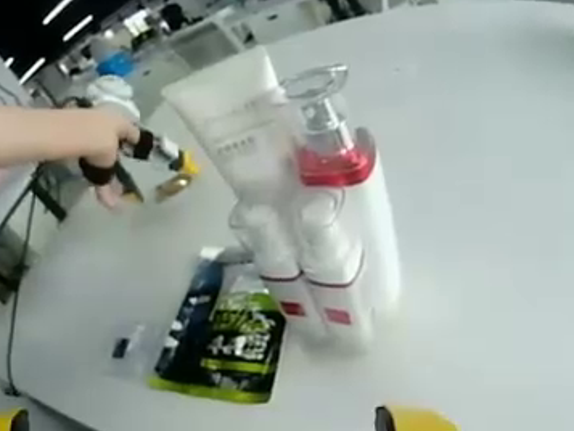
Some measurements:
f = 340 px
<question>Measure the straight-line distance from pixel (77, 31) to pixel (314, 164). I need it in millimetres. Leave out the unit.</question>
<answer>5876</answer>
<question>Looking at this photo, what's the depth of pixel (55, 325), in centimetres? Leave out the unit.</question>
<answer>36.7</answer>
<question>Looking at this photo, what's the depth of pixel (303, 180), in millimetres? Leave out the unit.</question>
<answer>172</answer>
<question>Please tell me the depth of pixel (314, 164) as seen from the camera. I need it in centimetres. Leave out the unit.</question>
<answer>16.7</answer>
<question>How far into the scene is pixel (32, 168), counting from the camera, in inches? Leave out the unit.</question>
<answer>23.1</answer>
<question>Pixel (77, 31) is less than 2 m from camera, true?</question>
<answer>no</answer>
